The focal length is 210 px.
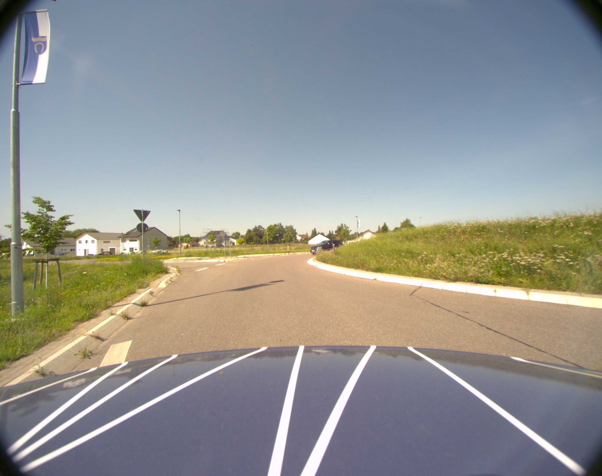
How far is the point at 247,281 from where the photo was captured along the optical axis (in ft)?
28.6

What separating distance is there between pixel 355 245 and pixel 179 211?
2624 cm

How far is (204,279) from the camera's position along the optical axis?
9578 millimetres

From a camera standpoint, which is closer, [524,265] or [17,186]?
[17,186]

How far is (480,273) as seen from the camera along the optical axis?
577cm

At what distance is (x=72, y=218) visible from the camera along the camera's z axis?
9999mm

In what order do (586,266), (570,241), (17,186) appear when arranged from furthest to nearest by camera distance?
1. (570,241)
2. (586,266)
3. (17,186)

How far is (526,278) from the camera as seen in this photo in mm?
5168

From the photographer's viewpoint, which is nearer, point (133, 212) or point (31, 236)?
point (31, 236)

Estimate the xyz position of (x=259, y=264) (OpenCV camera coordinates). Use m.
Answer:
(-3.09, 1.76, 15.15)

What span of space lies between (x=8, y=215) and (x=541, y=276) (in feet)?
36.5

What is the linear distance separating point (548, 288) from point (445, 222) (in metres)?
7.69

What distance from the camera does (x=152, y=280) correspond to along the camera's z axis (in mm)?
8551

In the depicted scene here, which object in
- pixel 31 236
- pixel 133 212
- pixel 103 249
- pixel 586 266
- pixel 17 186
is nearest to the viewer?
pixel 17 186

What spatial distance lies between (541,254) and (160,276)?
13.8 meters

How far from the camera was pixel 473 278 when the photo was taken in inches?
218

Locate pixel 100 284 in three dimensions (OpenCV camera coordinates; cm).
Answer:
(-680, 149, 712)

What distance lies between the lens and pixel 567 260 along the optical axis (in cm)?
542

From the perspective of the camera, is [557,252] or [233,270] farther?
[233,270]

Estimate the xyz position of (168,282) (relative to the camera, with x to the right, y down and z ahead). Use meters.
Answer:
(-5.30, 1.67, 8.40)

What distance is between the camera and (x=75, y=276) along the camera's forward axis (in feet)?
43.3

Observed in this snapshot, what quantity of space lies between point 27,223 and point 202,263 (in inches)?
403

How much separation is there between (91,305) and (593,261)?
12003 mm
